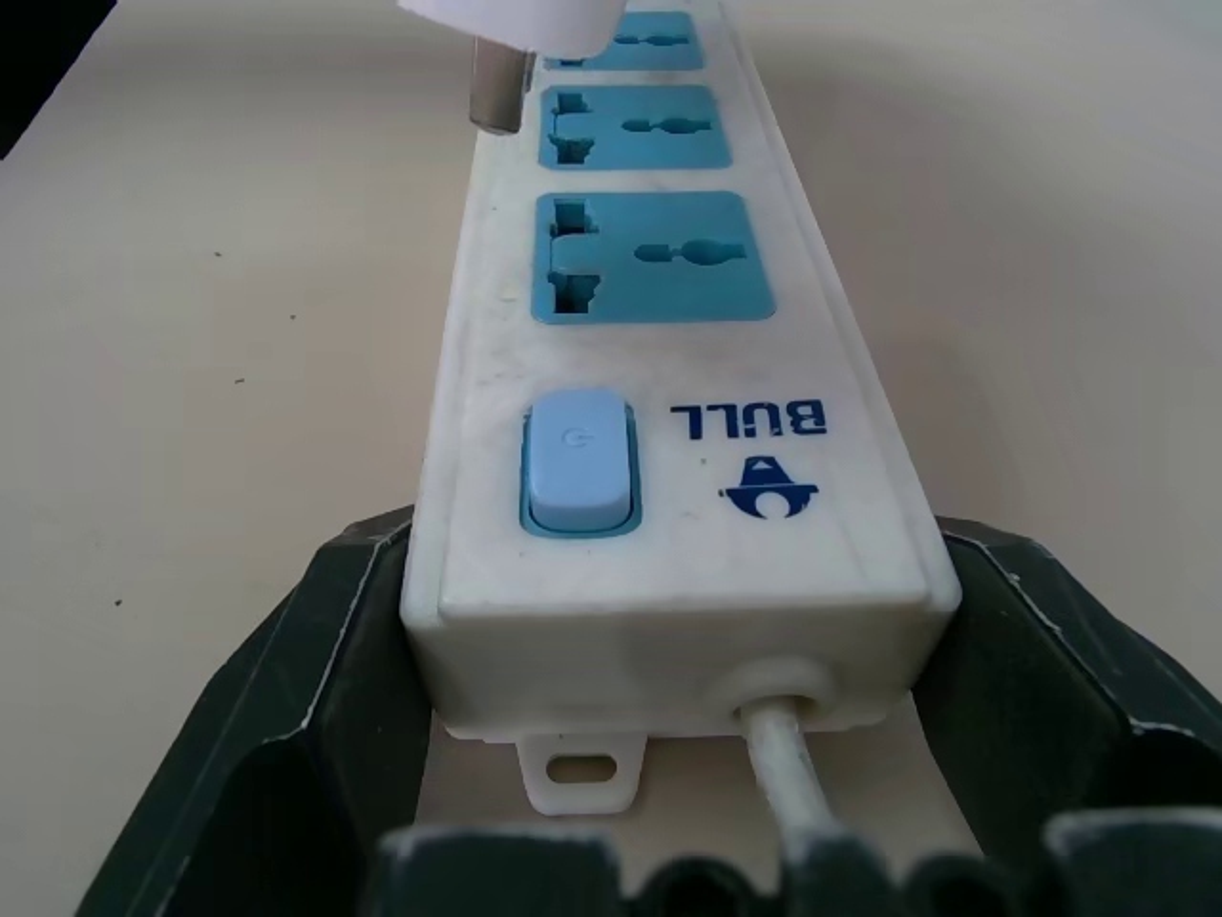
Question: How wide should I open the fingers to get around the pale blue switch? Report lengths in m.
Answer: 0.010

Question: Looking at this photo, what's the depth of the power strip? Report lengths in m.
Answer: 0.075

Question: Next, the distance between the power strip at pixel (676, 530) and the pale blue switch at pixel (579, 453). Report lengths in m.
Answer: 0.012

